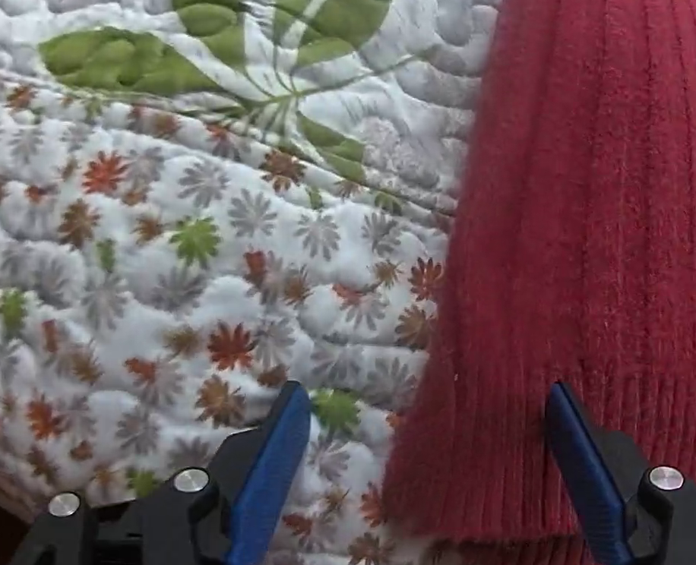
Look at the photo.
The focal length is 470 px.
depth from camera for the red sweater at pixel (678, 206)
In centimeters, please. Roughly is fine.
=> The red sweater at pixel (678, 206) sits about 14 cm away.
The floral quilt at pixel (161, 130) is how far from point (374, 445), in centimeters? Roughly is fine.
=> Estimated: 11 cm.
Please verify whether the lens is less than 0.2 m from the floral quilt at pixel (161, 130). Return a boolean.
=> true
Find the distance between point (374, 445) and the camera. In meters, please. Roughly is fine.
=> 0.12 m from the camera.
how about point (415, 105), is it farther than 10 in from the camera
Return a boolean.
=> false
